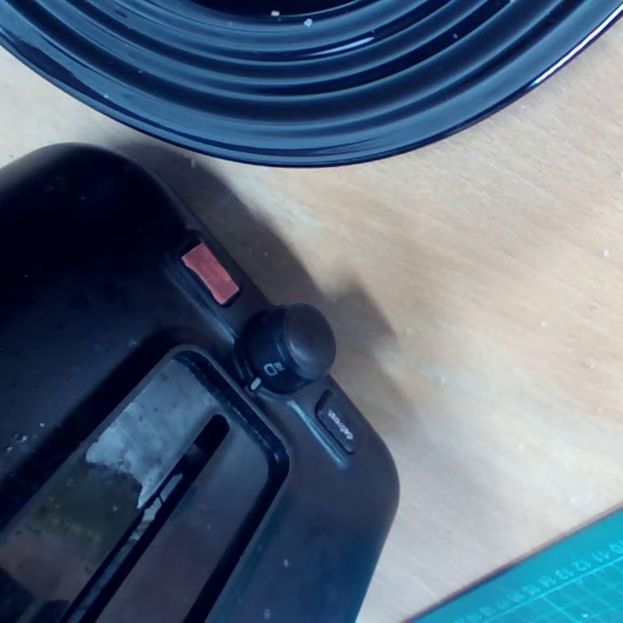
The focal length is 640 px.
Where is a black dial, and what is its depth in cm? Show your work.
Location: (285, 344)
Opposite edges: (270, 310), (306, 383)
Size in pixels = √((306 − 270)² + (383 − 310)²) = 81 px
Real size ≈ 3.2 cm
Depth = focal length × real size ÷ size in pixels = 640 × 3.2 ÷ 81 = 25.3 cm
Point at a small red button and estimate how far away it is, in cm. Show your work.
Location: (201, 260)
Opposite edges: (190, 249), (232, 298)
Size in pixels = √((232 − 190)² + (298 − 249)²) = 65 px
Real size ≈ 2.4 cm
Depth = focal length × real size ÷ size in pixels = 640 × 2.4 ÷ 65 = 23.6 cm
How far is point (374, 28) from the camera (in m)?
0.212
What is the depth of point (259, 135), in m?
0.242
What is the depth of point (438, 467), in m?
0.343
